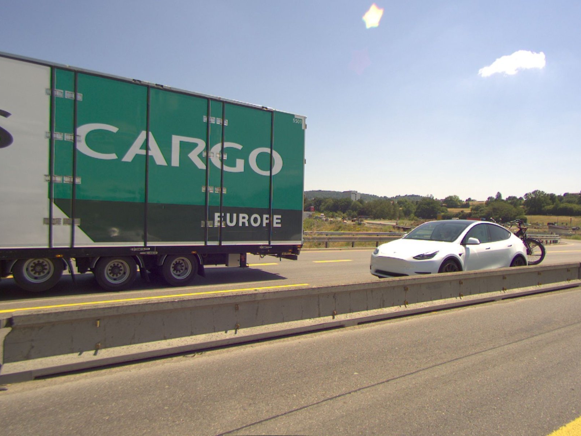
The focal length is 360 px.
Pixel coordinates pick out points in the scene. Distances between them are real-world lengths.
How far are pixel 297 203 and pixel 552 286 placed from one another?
6.37m

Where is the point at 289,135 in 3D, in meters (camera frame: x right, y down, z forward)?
(-0.02, -2.02, 9.17)

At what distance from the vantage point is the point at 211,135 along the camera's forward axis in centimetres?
794

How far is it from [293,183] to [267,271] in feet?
7.43

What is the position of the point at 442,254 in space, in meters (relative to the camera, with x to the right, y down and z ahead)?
(3.28, 0.77, 7.93)

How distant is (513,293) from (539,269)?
55.4 inches

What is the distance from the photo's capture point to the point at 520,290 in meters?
8.02

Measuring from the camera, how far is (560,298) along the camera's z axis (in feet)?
24.5

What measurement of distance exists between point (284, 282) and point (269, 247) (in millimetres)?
964

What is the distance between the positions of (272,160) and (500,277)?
5.58 metres

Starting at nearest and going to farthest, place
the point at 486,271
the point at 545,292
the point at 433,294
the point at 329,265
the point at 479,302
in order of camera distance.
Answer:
the point at 433,294
the point at 479,302
the point at 486,271
the point at 545,292
the point at 329,265

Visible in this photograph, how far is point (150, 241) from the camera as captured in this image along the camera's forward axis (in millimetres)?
7297

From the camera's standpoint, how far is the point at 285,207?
9.12 meters

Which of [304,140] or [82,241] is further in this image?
[304,140]

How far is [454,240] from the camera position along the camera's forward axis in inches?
333

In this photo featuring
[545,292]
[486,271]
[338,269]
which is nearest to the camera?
[486,271]

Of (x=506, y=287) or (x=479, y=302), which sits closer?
(x=479, y=302)

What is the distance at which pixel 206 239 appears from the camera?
792cm

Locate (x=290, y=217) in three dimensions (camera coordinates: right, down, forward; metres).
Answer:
(-0.02, -0.02, 9.17)

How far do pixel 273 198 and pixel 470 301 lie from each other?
475 cm

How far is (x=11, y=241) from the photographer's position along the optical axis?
596 cm

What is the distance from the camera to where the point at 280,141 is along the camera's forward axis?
8996mm

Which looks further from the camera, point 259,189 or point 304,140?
point 304,140
